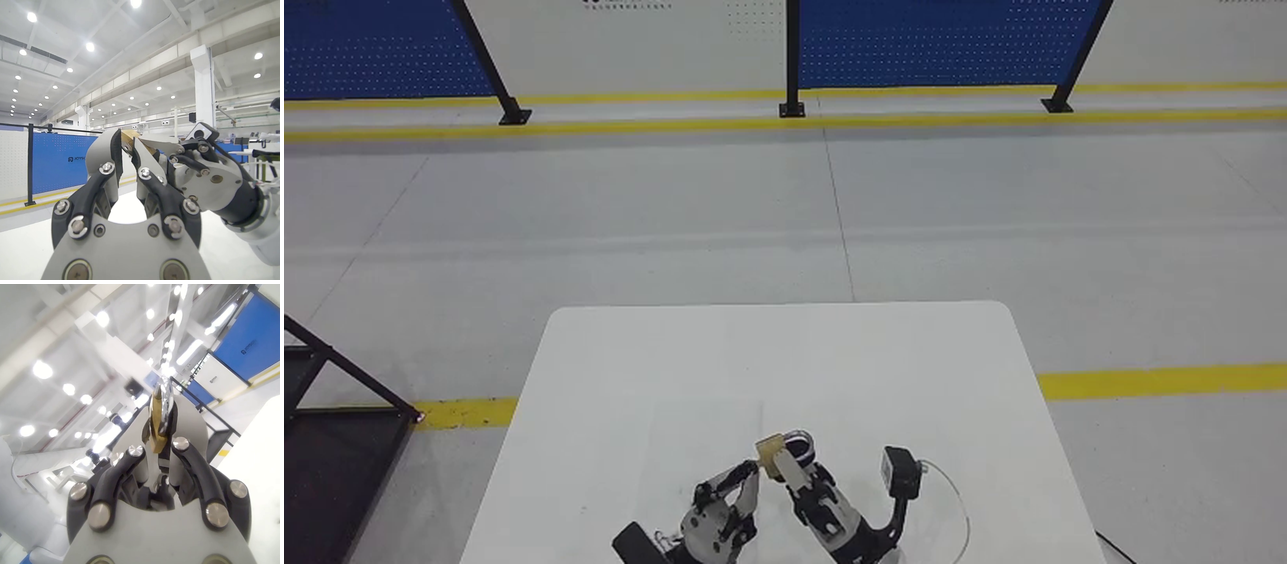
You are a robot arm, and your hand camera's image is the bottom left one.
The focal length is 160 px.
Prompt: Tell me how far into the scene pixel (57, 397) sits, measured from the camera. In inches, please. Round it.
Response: 174

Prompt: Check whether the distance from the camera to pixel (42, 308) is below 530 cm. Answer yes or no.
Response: yes

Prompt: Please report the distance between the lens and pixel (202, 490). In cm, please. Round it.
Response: 7

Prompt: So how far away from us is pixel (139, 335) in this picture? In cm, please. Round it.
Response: 459

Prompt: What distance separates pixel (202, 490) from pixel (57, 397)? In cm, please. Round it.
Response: 494

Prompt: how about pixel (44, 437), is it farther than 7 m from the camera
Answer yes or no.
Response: no

